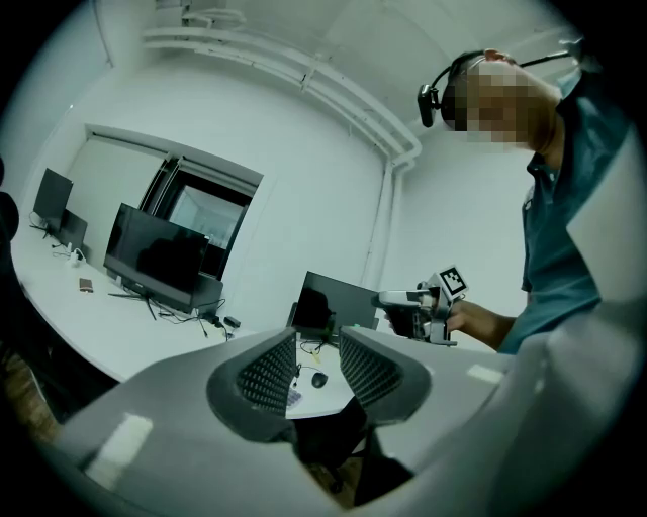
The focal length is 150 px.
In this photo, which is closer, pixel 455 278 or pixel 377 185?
pixel 455 278

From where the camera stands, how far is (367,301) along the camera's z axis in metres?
1.066

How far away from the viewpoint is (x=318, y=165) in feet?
4.037

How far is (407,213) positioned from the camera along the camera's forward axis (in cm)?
148.1

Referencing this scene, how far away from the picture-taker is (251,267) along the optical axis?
94.6 cm

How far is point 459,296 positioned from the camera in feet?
0.747

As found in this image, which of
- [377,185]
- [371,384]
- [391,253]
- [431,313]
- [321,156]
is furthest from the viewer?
[377,185]

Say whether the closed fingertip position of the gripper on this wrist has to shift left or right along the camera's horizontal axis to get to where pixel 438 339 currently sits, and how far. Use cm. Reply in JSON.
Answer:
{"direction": "right", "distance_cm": 20.9}

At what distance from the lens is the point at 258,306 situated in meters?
0.951

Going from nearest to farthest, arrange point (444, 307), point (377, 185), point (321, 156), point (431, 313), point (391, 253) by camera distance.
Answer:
point (444, 307)
point (431, 313)
point (321, 156)
point (391, 253)
point (377, 185)

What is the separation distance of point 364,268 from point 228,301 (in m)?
1.136

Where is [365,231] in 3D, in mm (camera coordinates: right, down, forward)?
(423, -239, 1429)

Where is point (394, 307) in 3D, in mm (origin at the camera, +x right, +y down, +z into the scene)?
(145, 101, 277)

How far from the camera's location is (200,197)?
1.001 m

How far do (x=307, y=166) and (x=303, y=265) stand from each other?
2.729 ft

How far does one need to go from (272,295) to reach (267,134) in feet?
4.186

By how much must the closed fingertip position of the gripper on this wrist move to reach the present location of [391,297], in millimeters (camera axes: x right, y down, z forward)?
(126, 25, 162)

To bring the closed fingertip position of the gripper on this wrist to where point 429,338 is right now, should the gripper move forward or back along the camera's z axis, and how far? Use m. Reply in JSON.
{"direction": "forward", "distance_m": 0.121}

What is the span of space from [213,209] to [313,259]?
90.2 centimetres

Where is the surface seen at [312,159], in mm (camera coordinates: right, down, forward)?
(-76, -857, 1207)

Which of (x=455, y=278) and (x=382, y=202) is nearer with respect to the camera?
(x=455, y=278)

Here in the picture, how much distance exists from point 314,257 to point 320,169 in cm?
78.9

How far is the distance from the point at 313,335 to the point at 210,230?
1103mm

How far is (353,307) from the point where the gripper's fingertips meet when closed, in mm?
977

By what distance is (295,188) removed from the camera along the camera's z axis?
3.670ft

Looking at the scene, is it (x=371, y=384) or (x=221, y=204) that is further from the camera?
(x=221, y=204)

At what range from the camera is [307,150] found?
1189 millimetres
